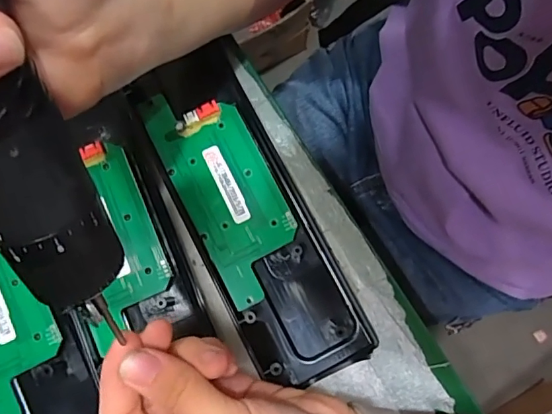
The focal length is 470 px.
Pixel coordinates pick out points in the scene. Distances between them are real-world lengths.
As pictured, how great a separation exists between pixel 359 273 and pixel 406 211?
17.3 centimetres

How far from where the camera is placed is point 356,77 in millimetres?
463

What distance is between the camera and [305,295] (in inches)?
11.13

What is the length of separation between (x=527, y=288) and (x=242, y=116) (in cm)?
31.5

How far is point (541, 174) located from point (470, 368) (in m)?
0.910

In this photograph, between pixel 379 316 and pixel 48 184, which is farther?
pixel 379 316

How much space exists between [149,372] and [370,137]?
325 millimetres

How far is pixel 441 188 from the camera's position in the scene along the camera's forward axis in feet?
1.264

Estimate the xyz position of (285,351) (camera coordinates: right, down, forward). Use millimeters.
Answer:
(6, 83, 273)

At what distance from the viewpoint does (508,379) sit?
3.428 ft

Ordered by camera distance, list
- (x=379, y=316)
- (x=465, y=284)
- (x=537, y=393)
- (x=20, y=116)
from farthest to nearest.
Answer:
(x=537, y=393), (x=465, y=284), (x=379, y=316), (x=20, y=116)

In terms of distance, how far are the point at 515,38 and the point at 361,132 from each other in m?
0.210

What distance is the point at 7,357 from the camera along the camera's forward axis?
0.271 meters

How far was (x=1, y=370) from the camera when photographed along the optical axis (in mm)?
270

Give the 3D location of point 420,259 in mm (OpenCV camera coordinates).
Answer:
(133, 48, 435)

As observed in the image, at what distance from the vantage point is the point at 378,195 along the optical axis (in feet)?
1.541

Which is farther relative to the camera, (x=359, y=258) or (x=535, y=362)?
(x=535, y=362)

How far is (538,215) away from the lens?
0.965ft

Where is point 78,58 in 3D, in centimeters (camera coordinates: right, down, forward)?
(-5.9, -4.5, 14.4)

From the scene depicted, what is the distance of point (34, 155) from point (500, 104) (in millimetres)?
263

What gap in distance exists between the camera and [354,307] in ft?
0.917

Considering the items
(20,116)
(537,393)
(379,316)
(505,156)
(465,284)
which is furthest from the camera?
(537,393)

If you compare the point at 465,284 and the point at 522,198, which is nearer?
the point at 522,198
